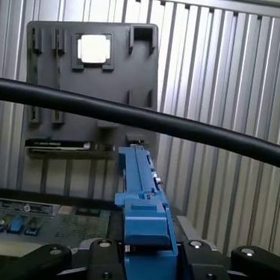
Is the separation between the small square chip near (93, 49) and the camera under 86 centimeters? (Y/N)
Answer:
Y
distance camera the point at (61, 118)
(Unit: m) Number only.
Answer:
0.44
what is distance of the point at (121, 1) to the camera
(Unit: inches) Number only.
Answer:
18
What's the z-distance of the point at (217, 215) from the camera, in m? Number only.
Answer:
0.50
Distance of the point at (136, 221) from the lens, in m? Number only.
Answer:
0.12
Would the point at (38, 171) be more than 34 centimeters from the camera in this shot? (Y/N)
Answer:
Y
